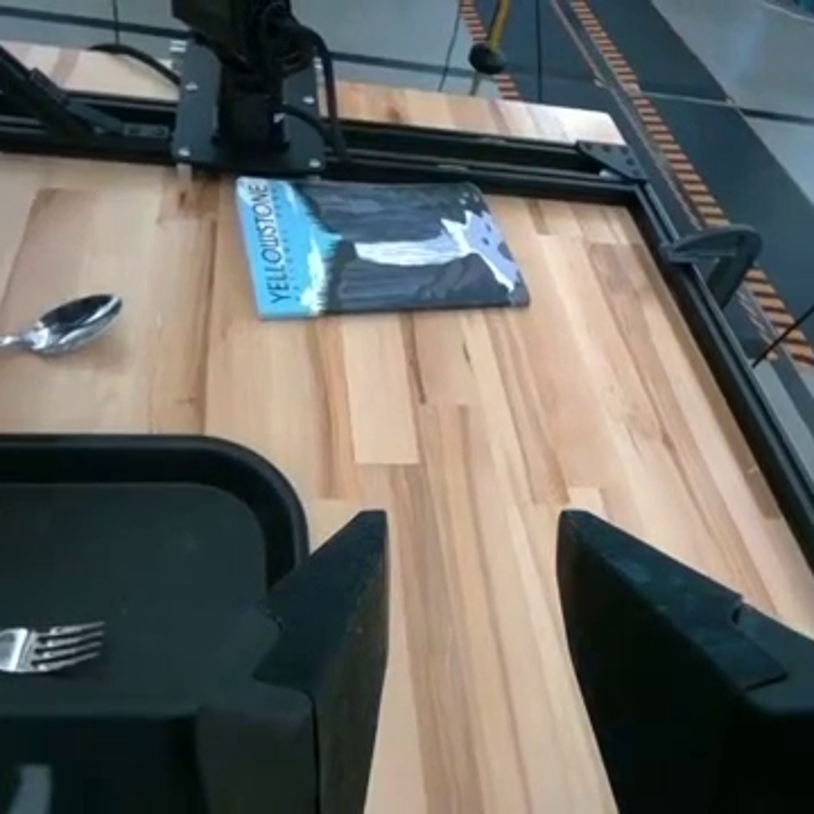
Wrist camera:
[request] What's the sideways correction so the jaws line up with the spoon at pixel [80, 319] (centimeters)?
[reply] Left by 22.9 cm
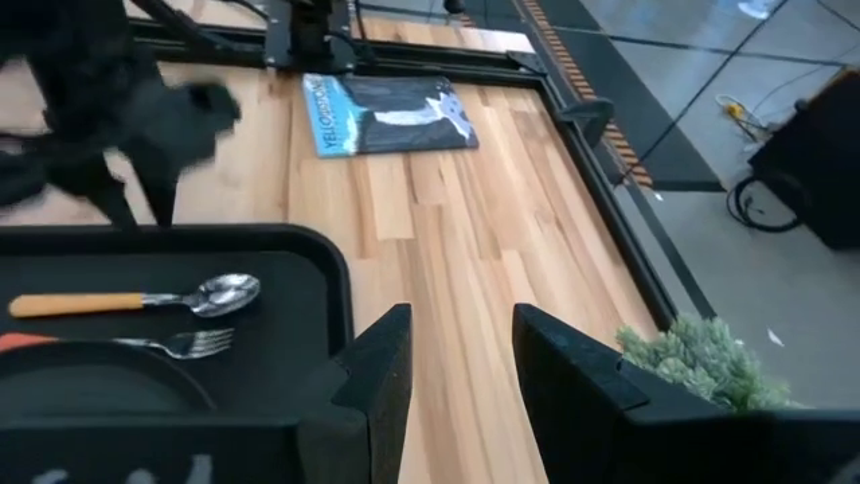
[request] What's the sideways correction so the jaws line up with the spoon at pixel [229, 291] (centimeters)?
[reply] Left by 18.9 cm
